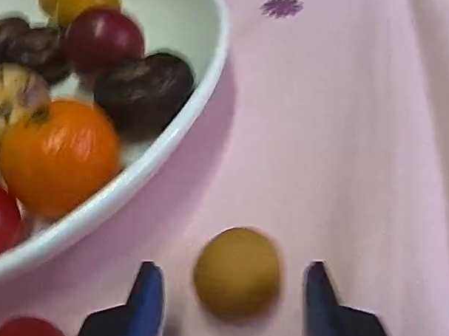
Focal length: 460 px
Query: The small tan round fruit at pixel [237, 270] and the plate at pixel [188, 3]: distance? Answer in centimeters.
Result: Approximately 15.5 centimeters.
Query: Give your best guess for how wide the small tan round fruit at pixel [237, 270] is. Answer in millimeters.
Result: Approximately 28 millimeters.
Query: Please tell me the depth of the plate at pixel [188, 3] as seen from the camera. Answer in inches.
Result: Approximately 9.0 inches.
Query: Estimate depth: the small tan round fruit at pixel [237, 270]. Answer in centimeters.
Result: Approximately 12.8 centimeters.
